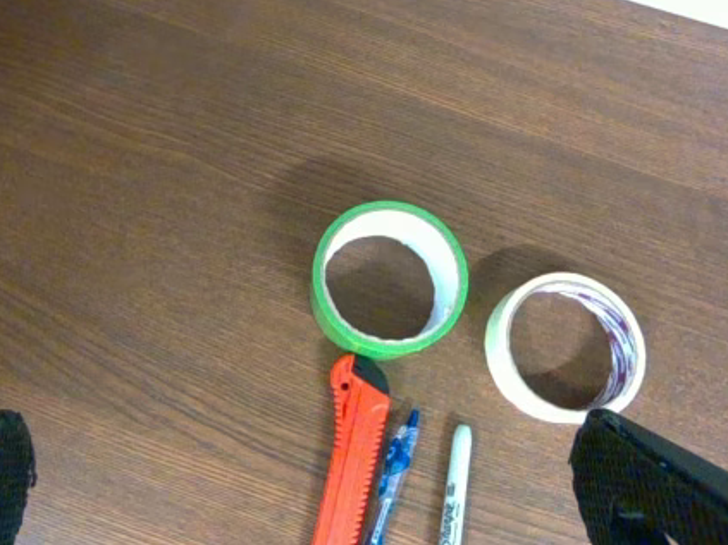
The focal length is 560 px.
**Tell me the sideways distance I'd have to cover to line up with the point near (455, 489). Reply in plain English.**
It's 87 millimeters right.

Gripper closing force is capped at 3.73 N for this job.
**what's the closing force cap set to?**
The closing force is capped at 3.73 N.

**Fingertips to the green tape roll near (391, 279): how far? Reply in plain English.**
284 millimeters from the fingertips.

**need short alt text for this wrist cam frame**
Top-down view of two tape rolls, a red box cutter, a blue pen and a Sharpie between dark gripper fingers.

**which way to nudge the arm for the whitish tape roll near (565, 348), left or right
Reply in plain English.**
Should be right.

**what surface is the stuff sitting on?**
It's all on a dark brown wood-grain tabletop.

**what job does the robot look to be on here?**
Probably picking up or sorting stationery

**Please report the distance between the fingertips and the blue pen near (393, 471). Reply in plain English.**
259 millimeters, roughly.

